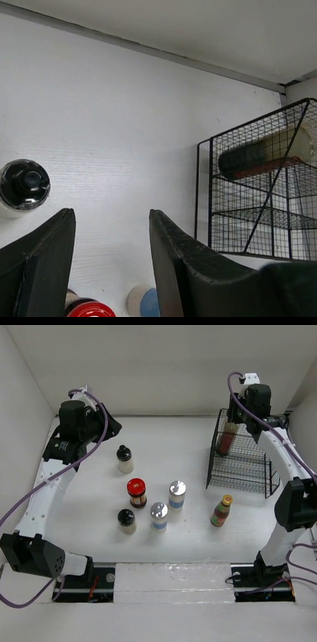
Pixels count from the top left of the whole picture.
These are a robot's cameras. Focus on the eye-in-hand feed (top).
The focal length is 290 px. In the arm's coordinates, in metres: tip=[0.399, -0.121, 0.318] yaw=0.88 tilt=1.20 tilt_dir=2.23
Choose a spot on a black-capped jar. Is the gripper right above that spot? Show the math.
Black-capped jar: pixel (19, 188)
Where the gripper would land: (14, 241)
Offset right in the picture ≈ -0.018 m
Offset up in the picture ≈ 0.050 m
Picture right, in the arm's axes = (cos(yaw), sin(yaw)) = (cos(0.88), sin(0.88)) = (0.637, 0.771)
Picture up, in the arm's axes = (-sin(yaw), cos(yaw)) = (-0.771, 0.637)
Move = offset right × picture right + offset up × picture up = -0.018 × (0.637, 0.771) + 0.050 × (-0.771, 0.637) = (-0.050, 0.018) m
Target = tip + move = (0.399, -0.121) + (-0.050, 0.018) = (0.349, -0.103) m
Length of the move = √((-0.050)² + 0.018²) = 0.053 m
Lined up (within 0.02 m)? 0.053 ≥ 0.02, so no
